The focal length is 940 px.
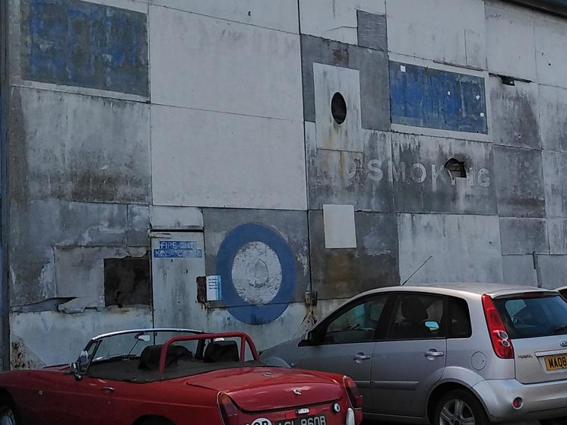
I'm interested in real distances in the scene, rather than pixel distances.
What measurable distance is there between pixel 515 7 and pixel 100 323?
1005 cm

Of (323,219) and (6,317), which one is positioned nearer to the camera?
(6,317)

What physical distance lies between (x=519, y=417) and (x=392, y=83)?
7.88 m

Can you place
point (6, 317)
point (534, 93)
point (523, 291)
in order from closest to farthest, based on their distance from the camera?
1. point (523, 291)
2. point (6, 317)
3. point (534, 93)

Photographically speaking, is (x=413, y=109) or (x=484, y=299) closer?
(x=484, y=299)

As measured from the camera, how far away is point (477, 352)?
27.4 feet

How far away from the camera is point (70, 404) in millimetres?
8321

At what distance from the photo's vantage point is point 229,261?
12.9 meters

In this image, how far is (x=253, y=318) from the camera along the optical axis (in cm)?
1302

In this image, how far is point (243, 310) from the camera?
1294cm

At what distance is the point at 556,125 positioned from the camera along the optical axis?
17551 millimetres

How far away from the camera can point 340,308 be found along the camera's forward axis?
32.1ft

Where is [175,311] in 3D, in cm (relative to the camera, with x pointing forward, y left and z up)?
(1238, 132, -124)

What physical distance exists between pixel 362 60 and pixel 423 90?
1.38m

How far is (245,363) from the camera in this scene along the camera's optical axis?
8134mm

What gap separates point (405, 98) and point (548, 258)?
4353 millimetres

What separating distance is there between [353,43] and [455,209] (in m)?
3.29

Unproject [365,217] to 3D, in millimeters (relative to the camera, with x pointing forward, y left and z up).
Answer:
(14382, -1268, -80)

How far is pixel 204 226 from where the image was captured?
12.7m

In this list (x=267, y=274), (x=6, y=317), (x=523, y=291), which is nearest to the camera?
(x=523, y=291)

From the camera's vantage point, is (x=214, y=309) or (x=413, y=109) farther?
(x=413, y=109)

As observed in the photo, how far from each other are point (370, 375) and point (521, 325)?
5.30 ft

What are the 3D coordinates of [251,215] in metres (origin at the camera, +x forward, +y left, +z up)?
(13.14, 0.40, -0.03)
